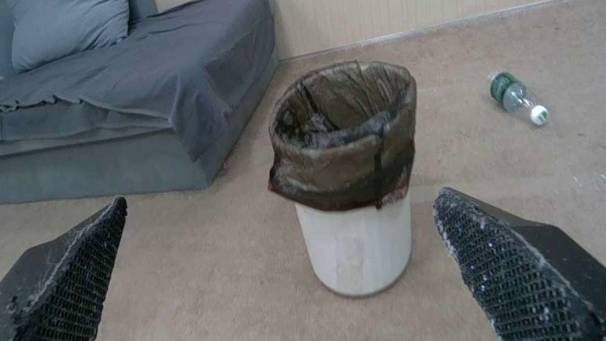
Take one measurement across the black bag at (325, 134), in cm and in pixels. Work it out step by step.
True size ≈ 21.3 cm
Edge pixels: (270, 134), (412, 136)
Apparent size = √((412 - 270)² + (136 - 134)²) = 142 px
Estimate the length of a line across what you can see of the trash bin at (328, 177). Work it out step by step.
True size ≈ 21.4 cm
Edge pixels: (270, 176), (409, 180)
Apparent size = √((409 - 270)² + (180 - 176)²) = 139 px
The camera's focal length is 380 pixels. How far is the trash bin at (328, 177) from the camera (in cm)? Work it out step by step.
Depth = focal length · true size / apparent size = 380 · 21.4 / 139 = 58.5 cm
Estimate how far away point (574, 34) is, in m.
1.056
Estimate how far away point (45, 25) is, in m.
1.533
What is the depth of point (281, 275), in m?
0.731
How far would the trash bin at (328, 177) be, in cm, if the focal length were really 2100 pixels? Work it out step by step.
Depth = focal length · true size / apparent size = 2100 · 21.4 / 139 = 323.3 cm
